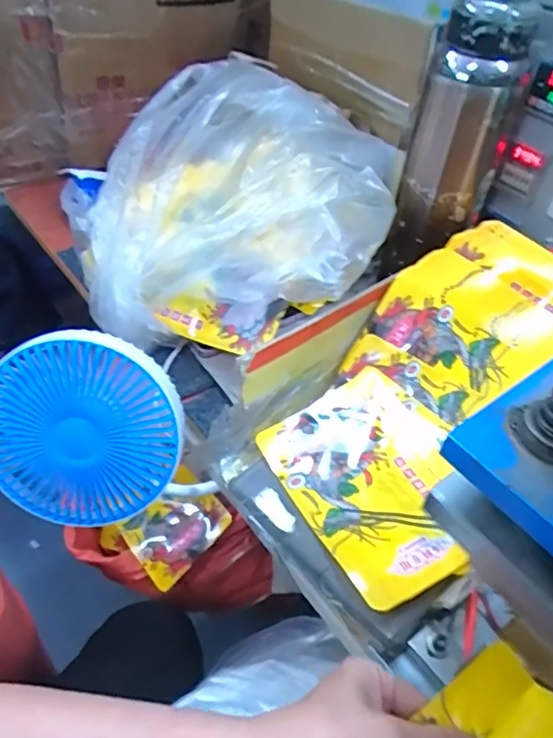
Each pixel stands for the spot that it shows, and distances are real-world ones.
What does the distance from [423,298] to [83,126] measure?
0.570 meters

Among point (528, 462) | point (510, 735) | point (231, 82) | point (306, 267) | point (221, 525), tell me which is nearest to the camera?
point (528, 462)

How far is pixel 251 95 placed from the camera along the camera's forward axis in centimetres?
56.6

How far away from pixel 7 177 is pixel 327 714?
2.643 feet

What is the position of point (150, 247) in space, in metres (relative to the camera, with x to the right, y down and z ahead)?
(-0.123, -0.119, 0.538)

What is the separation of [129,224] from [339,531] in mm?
339

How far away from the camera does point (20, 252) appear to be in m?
0.957

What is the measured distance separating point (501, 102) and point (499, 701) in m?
0.480

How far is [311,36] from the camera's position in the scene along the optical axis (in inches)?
26.30

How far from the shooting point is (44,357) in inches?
17.89

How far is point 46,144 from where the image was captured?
77.5 centimetres

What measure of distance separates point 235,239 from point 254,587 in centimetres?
49.8

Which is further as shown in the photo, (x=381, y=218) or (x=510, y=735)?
(x=381, y=218)

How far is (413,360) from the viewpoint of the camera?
519mm

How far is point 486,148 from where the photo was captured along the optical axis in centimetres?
53.3

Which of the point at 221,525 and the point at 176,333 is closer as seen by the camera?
the point at 176,333

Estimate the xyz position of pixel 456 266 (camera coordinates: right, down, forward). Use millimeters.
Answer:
(175, -100, 534)

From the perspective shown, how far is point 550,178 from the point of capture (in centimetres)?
54.5

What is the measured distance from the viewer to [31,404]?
0.461 meters

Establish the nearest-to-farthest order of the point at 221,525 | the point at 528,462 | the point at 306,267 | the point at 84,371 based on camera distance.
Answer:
the point at 528,462 < the point at 84,371 < the point at 306,267 < the point at 221,525

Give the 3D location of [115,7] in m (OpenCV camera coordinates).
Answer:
(-0.199, -0.447, 0.682)

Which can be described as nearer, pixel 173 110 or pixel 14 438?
pixel 14 438

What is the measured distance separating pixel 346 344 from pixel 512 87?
27.5 centimetres
